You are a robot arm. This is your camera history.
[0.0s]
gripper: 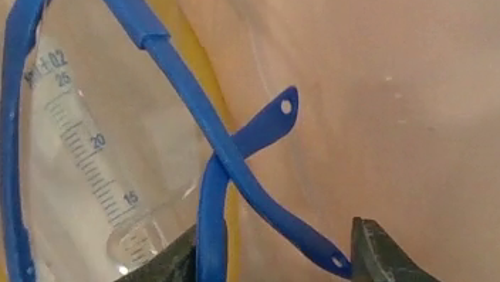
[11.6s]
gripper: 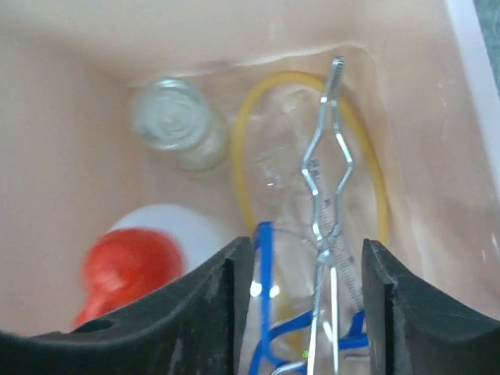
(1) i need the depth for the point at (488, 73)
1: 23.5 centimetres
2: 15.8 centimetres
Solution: 2
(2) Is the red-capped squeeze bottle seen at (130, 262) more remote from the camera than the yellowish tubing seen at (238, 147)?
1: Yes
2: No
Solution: 2
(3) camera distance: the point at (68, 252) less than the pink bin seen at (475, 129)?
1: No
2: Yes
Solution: 1
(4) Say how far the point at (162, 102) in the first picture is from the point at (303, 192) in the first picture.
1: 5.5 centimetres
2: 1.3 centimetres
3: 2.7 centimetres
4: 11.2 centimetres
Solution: 1
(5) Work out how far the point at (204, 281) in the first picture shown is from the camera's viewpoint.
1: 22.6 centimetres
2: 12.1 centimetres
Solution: 2
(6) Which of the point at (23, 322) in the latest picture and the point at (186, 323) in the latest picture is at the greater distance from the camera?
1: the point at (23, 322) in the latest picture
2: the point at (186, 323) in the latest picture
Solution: 1
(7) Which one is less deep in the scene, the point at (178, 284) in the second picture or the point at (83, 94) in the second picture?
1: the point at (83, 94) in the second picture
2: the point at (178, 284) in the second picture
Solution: 2
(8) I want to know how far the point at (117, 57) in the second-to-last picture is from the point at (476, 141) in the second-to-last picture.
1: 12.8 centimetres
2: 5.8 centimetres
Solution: 1
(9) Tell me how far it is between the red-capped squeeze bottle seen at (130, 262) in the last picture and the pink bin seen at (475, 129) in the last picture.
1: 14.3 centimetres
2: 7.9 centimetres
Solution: 1
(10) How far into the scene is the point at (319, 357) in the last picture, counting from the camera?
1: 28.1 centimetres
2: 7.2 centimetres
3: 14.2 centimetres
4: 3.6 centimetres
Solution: 1
